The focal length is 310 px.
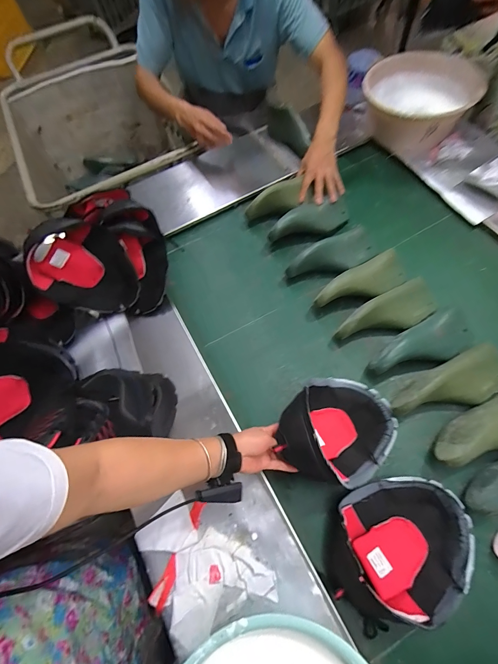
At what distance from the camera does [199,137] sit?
0.899 metres

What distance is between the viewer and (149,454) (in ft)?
1.317

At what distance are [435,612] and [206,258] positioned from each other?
81.0 cm

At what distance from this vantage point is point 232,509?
0.552m

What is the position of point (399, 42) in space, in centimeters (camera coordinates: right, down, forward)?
(63.7, -122.2, 125.2)

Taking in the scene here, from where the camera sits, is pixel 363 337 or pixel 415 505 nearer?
pixel 415 505

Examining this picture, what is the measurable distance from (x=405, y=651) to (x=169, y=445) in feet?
1.610

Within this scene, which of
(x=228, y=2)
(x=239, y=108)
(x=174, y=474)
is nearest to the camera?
(x=174, y=474)

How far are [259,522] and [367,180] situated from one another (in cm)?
92.6

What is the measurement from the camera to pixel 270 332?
704 mm

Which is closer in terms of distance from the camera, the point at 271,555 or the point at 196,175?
the point at 271,555

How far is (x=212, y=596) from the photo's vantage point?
50.4 cm

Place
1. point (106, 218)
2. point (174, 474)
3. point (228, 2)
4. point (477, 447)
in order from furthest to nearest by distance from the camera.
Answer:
1. point (228, 2)
2. point (106, 218)
3. point (477, 447)
4. point (174, 474)

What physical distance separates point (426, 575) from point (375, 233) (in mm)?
752

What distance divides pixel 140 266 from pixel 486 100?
3.555 ft

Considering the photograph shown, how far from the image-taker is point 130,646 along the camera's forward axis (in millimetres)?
533

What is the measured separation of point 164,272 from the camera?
731mm

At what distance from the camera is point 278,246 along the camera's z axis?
32.08 inches

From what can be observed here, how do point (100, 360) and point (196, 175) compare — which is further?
point (196, 175)

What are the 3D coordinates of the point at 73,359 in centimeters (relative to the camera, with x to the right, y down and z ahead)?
(-36.7, 5.7, 66.2)

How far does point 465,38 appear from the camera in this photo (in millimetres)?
844

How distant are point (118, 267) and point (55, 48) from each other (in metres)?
1.454

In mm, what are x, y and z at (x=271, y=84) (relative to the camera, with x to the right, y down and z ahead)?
(79, -861, 1049)
